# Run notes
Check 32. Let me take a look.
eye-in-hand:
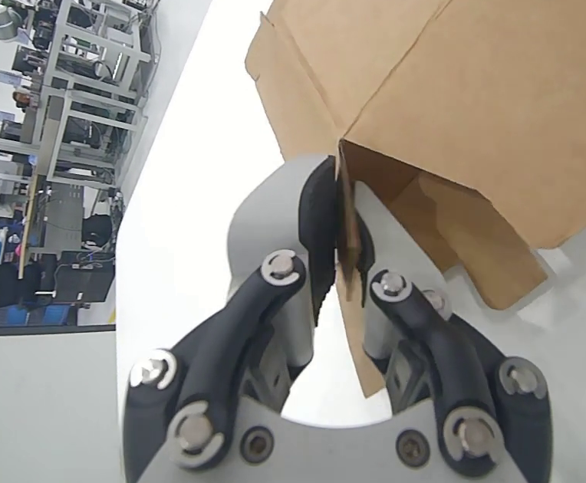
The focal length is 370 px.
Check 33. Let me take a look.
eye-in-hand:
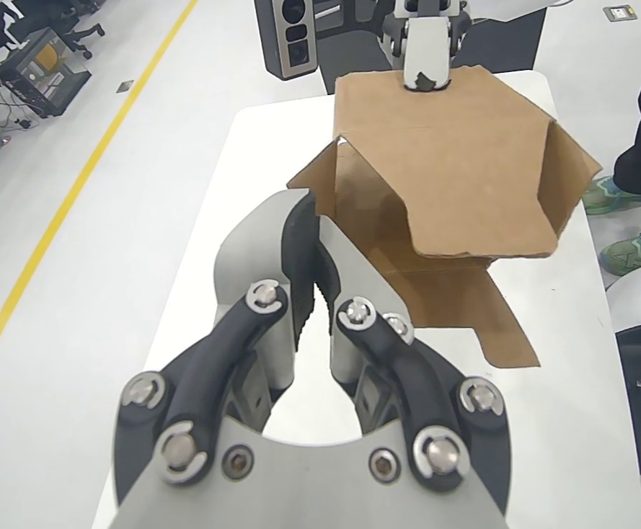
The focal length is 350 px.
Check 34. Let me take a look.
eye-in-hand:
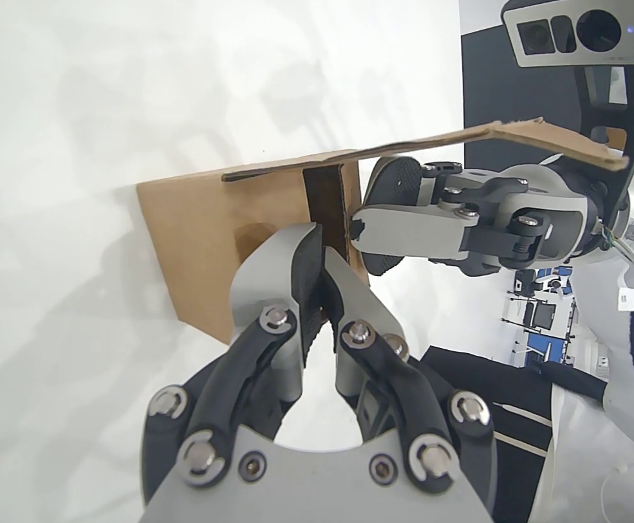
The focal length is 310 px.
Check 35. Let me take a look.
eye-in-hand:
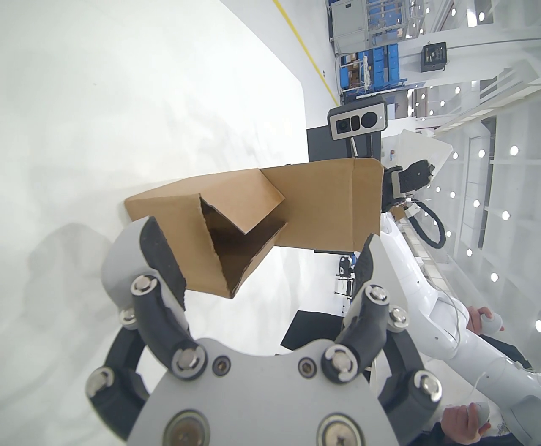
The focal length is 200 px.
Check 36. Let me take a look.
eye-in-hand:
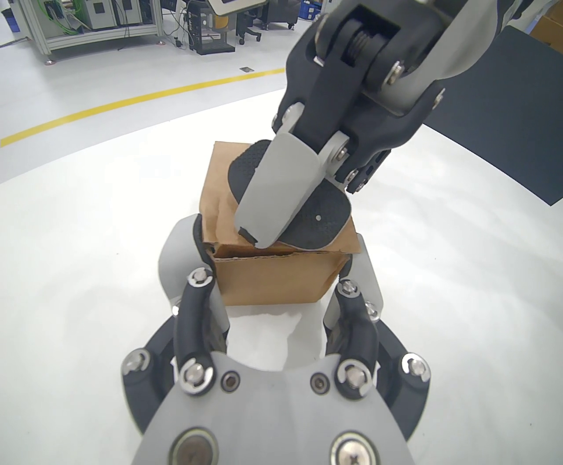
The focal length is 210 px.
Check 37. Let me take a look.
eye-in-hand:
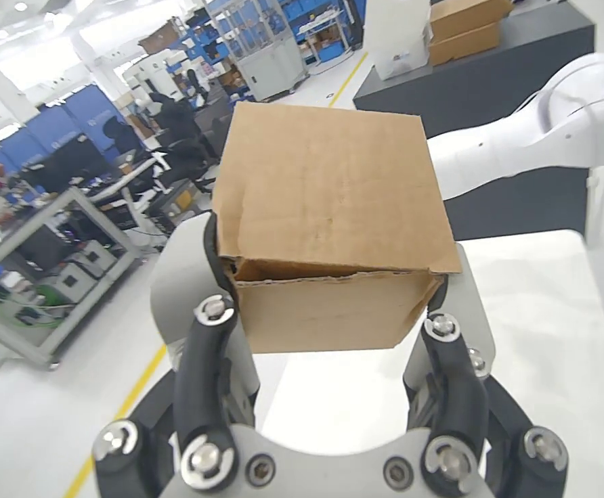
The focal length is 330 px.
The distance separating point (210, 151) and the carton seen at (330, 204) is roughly 4.60 m.
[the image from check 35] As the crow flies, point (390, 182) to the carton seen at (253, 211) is 0.14 m.
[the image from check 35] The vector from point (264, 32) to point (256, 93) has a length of 2.07 m.
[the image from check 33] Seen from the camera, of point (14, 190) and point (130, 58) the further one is point (130, 58).
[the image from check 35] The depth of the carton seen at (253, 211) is 0.15 m.
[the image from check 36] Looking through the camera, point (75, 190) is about 0.20 m away.
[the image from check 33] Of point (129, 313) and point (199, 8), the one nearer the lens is point (129, 313).
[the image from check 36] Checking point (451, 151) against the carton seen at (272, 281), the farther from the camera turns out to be point (451, 151).
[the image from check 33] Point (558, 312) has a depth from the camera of 0.41 m.
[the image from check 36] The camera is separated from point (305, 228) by 0.10 m.
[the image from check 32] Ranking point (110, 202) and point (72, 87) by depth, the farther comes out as point (110, 202).
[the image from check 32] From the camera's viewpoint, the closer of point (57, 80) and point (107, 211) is point (57, 80).
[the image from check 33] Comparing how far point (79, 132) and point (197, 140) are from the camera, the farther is point (79, 132).
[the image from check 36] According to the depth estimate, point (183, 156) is 0.25 m from the camera.
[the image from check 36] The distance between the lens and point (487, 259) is 0.23 m.
